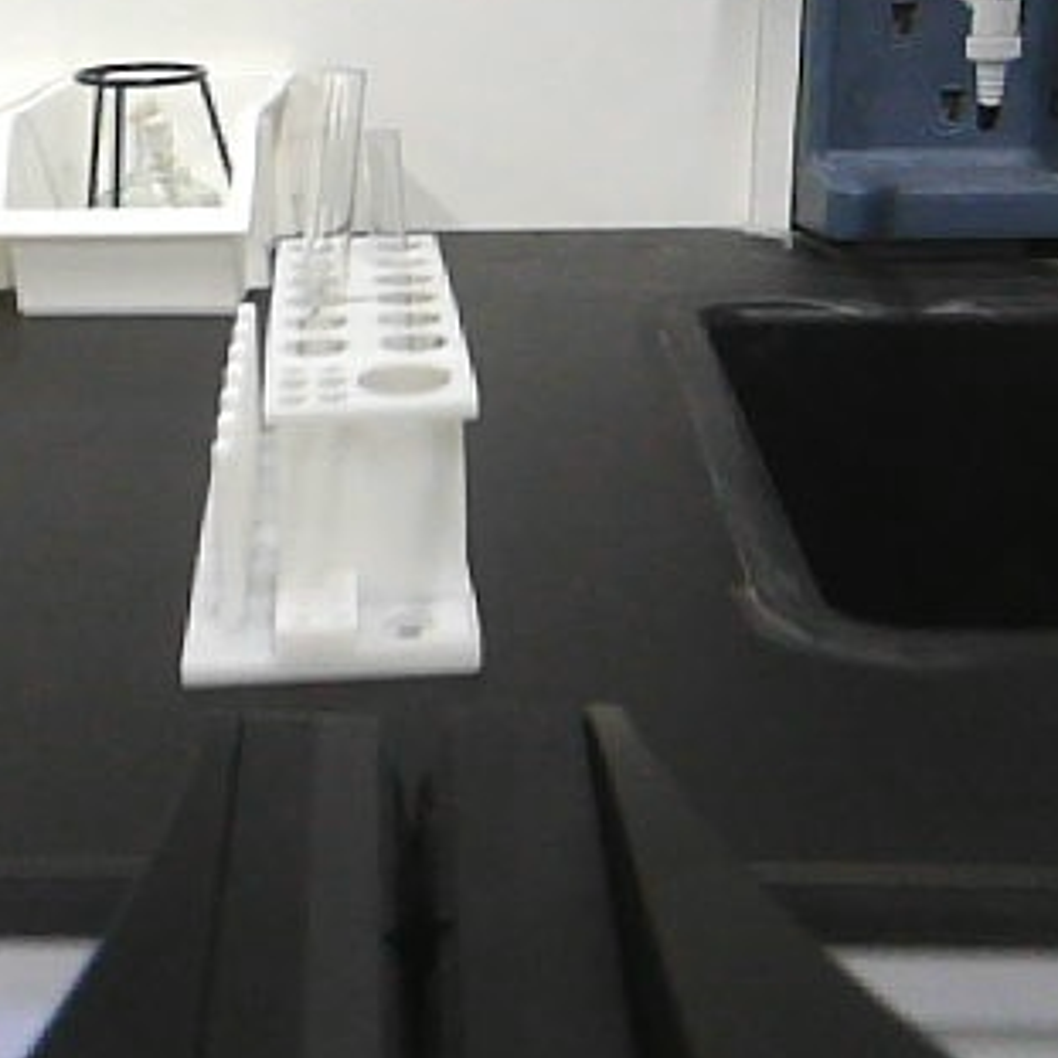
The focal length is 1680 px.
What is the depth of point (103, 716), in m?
0.54
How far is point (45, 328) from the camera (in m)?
0.96
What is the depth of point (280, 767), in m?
0.11
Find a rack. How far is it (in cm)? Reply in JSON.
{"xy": [341, 477], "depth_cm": 57.1}
